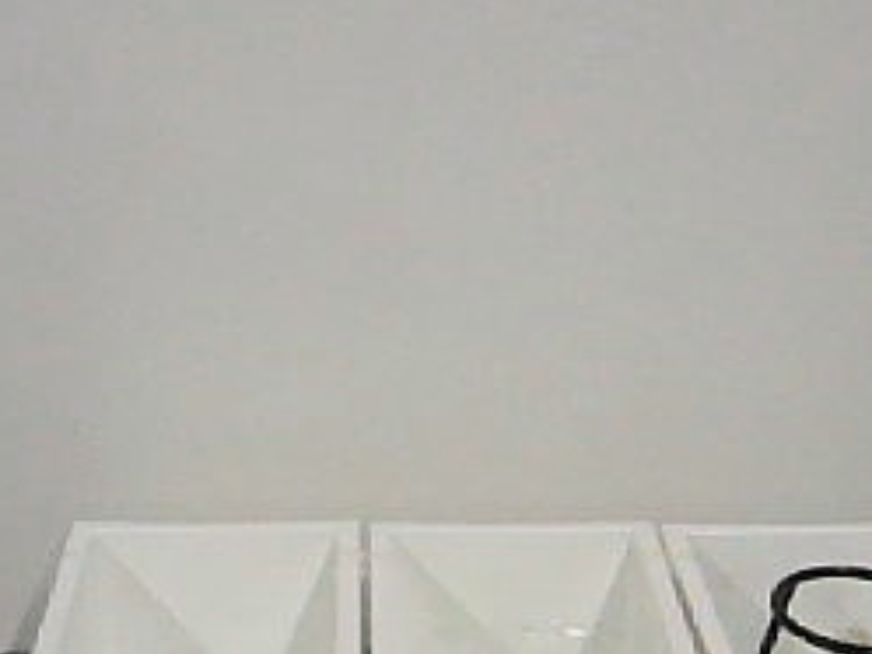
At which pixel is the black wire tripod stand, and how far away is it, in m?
(782, 627), 0.927 m
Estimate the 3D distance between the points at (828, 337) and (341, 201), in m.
0.277
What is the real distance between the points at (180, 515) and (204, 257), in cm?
15.3
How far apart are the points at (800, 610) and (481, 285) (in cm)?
24.6
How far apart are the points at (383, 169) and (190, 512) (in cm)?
22.5
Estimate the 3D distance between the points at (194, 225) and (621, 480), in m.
0.280
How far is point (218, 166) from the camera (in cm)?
90.4
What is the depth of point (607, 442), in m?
0.974
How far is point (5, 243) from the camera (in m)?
0.916
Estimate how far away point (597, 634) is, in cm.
93.9
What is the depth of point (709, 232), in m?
0.923
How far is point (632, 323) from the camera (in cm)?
94.5
